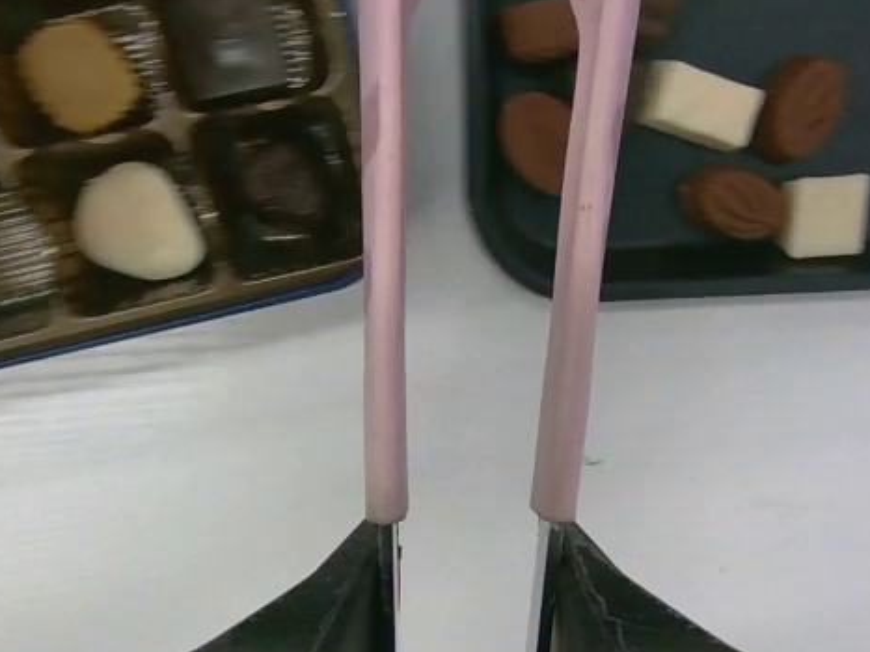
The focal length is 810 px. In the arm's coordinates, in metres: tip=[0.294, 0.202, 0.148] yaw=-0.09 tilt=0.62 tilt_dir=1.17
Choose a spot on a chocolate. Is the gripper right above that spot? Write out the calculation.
Chocolate: pixel (807, 92)
Where the gripper would land: (385, 363)
Error right in the picture ≈ 0.139 m
Error up in the picture ≈ 0.090 m
Picture right, in the arm's axes = (cos(yaw), sin(yaw)) = (cos(-0.09), sin(-0.09)) = (0.996, -0.090)
Picture up, in the arm's axes = (-sin(yaw), cos(yaw)) = (0.090, 0.996)
Move = error right * picture right + error up * picture up = 0.139 * (0.996, -0.090) + 0.090 * (0.090, 0.996) = (0.147, 0.077) m
Goal = tip + move = (0.294, 0.202) + (0.147, 0.077) = (0.441, 0.279) m
Length of the move = sqrt(0.147^2 + 0.077^2) = 0.166 m
Lined up (within 0.02 m)? 0.166 >= 0.02, so no
